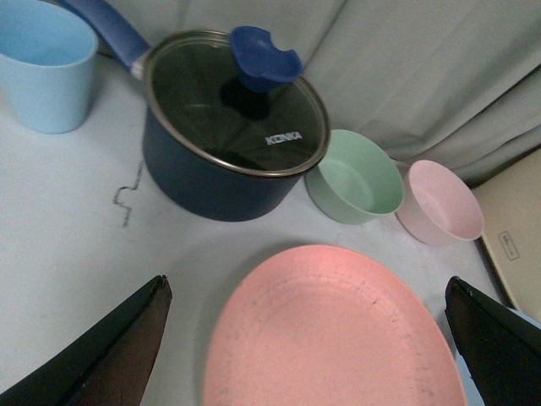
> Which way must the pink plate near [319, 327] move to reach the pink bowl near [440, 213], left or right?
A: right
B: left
A: right
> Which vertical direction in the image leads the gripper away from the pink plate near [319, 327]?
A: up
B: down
A: up
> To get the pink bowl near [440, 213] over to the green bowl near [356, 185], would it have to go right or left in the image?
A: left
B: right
A: left
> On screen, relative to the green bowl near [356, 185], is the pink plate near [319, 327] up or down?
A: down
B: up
A: down
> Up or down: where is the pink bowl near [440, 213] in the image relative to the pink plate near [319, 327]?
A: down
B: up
B: up
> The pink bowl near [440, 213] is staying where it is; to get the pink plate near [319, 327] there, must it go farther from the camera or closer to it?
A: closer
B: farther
B: farther
